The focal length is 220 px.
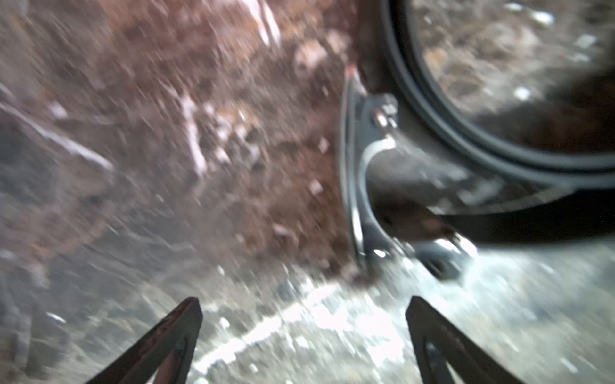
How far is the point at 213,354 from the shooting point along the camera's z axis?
0.429 feet

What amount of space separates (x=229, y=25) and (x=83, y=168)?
112 mm

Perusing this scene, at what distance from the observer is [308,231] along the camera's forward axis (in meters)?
0.114

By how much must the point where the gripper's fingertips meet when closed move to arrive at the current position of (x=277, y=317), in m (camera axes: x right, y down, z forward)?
(-0.015, 0.019, 0.028)

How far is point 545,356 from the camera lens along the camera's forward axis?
110 mm

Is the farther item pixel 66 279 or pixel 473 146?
pixel 66 279

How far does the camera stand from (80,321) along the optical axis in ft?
0.452

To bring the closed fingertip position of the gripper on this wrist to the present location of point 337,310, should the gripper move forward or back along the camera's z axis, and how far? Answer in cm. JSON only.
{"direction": "forward", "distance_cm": 2.3}

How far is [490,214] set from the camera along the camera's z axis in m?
0.104

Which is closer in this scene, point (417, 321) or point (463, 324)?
point (417, 321)

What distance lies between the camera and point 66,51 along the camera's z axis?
0.116 m

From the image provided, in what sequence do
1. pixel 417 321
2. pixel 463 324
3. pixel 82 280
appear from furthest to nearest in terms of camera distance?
1. pixel 82 280
2. pixel 463 324
3. pixel 417 321

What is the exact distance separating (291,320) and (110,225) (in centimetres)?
11.8

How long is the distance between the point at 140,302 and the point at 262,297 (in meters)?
0.077

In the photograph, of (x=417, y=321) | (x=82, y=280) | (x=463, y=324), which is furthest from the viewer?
(x=82, y=280)

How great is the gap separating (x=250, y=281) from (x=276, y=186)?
2.11 inches

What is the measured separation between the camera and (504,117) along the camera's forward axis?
98 millimetres

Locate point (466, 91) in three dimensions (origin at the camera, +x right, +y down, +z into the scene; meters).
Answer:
(0.074, -0.041, 0.098)

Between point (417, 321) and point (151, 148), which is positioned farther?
point (151, 148)

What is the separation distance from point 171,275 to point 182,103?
0.300 feet

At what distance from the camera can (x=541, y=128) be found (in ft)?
0.318

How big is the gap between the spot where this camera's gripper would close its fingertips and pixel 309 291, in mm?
24

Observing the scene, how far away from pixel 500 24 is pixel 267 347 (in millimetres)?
190

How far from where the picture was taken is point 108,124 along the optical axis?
0.388ft

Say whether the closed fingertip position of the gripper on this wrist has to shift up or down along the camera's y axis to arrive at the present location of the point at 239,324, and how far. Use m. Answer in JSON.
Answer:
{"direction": "down", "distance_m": 0.025}

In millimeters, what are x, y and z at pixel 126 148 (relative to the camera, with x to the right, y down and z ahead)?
(-98, -20, 119)

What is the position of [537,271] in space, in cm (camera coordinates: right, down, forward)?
(11.5, 3.8, 10.5)
